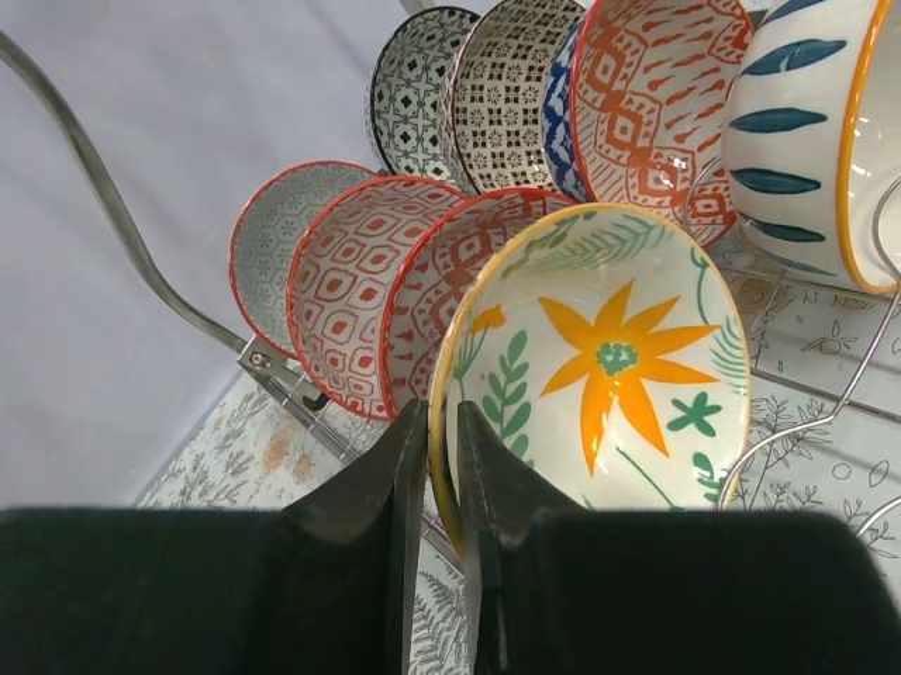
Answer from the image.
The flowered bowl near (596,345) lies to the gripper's right.
